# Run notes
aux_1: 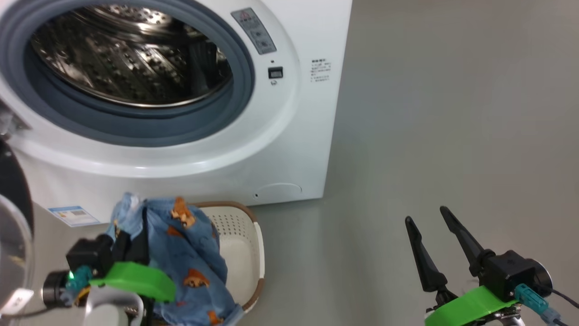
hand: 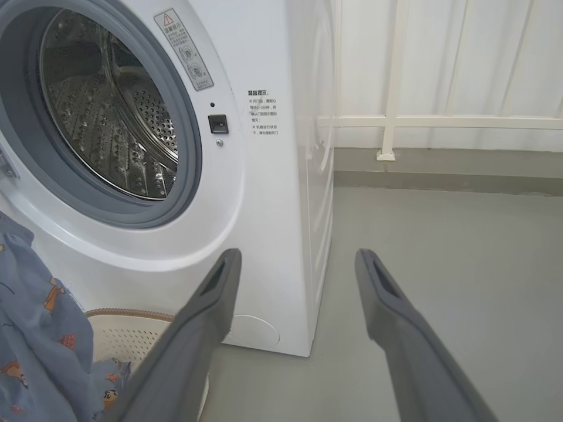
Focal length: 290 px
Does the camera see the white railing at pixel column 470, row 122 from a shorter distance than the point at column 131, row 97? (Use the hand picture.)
No

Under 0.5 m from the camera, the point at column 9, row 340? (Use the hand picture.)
Yes

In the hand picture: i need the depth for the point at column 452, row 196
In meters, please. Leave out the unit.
0.978

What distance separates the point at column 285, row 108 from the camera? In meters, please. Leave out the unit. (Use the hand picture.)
0.282

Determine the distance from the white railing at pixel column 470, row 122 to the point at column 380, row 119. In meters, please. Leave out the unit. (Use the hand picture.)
0.292

